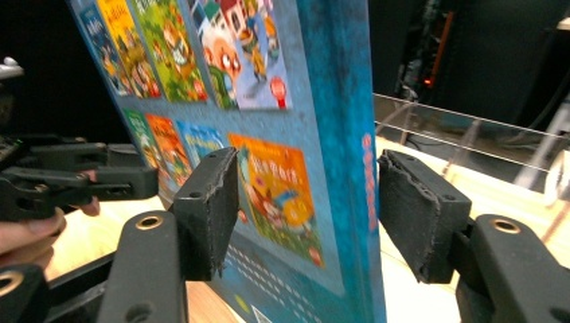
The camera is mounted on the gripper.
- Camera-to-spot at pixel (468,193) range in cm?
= 41.2
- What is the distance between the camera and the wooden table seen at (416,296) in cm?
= 28.5
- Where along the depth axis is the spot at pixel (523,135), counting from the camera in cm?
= 30.8
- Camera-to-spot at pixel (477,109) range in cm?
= 157.6
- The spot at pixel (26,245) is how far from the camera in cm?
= 21.2
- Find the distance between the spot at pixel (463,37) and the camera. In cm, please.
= 164.2
